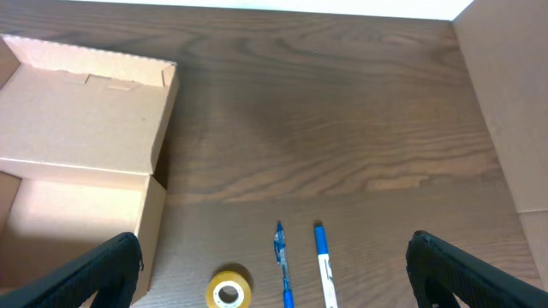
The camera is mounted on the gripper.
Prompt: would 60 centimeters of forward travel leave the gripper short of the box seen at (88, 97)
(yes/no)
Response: No

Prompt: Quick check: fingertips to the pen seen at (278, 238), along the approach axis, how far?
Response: 9.3 inches or so.

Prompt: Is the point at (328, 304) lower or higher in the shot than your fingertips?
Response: In the shot, the point at (328, 304) appears lower than the fingertips.

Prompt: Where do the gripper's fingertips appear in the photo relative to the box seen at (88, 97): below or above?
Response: The gripper's fingertips appear below the box seen at (88, 97) in the photo.

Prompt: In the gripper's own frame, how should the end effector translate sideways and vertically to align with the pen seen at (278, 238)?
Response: It's 0.3 inches right and 8.0 inches down.

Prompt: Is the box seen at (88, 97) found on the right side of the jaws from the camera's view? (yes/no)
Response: No

